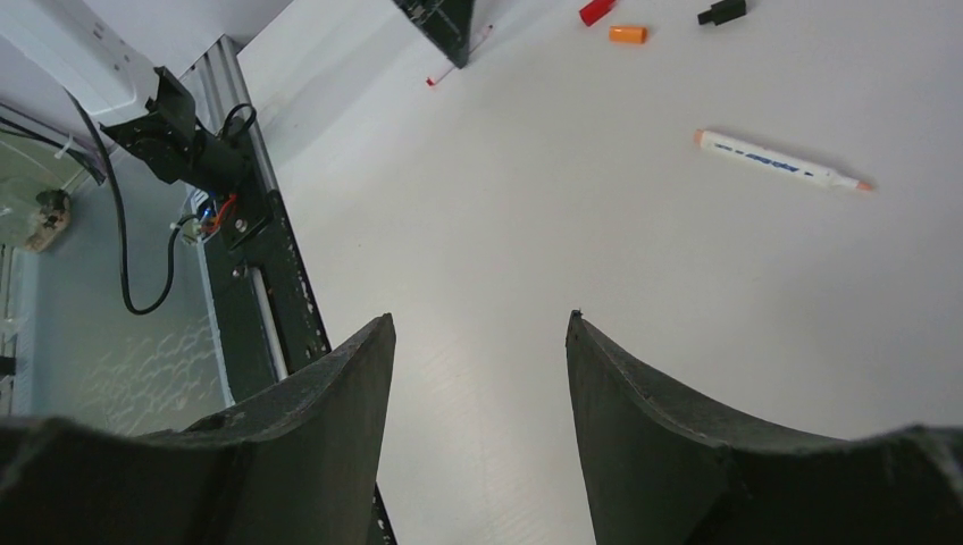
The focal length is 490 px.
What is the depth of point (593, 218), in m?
0.38
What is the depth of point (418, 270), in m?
0.43
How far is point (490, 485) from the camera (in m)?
0.34
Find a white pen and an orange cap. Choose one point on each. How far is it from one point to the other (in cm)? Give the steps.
White pen: at (717, 142), depth ≈ 34.4 cm
Orange cap: at (630, 34), depth ≈ 40.7 cm
Gap in the image plane ≈ 11.5 cm
Depth gap = 40.7 - 34.4 = 6.3 cm
Distance = √(gap in the image plane² + depth gap²) = √(11.5² + 6.3²) = 13.1 cm
